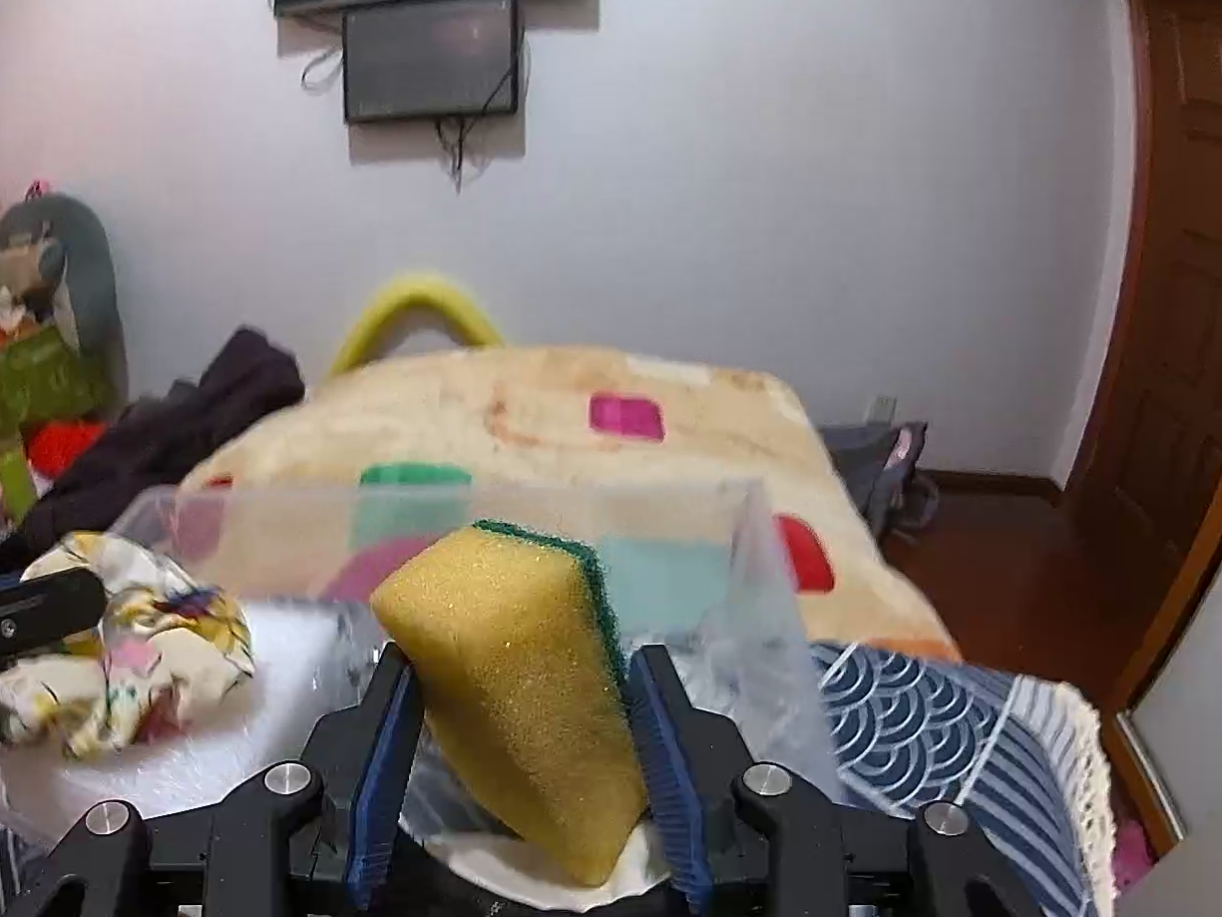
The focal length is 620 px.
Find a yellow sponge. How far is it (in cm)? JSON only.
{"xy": [500, 616], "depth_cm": 9.5}
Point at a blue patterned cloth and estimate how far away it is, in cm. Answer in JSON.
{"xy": [922, 732], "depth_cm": 18.5}
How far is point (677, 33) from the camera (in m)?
1.051
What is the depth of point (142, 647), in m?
0.144
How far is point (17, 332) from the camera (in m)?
1.108
